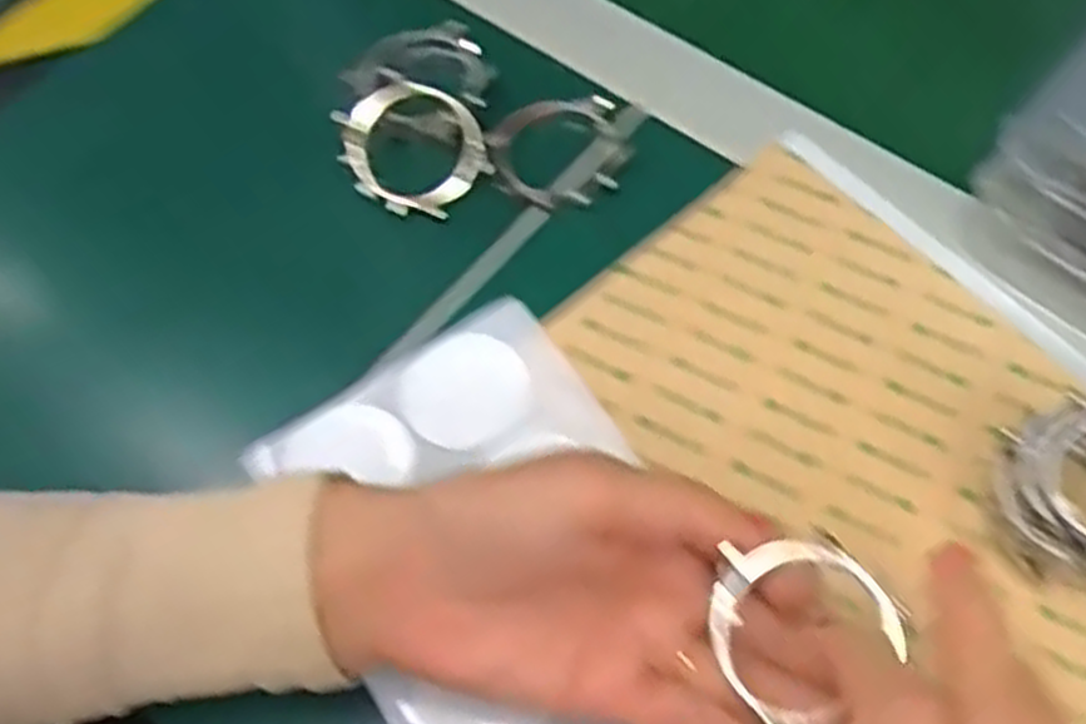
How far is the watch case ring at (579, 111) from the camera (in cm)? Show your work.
Opposite edges: (487, 152), (631, 152)
Actual size ≈ 5.6 cm
Apparent size = 631 − 487 = 144 px
Focal length ≈ 1000 px
Distance from the camera = focal length × actual size ÷ apparent size = 1000 × 5.6 ÷ 144 = 38.9 cm
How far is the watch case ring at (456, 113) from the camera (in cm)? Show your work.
Opposite edges: (338, 156), (488, 156)
Actual size ≈ 5.7 cm
Apparent size = 488 − 338 = 150 px
Distance from the camera = focal length × actual size ÷ apparent size = 1000 × 5.7 ÷ 150 = 38.0 cm
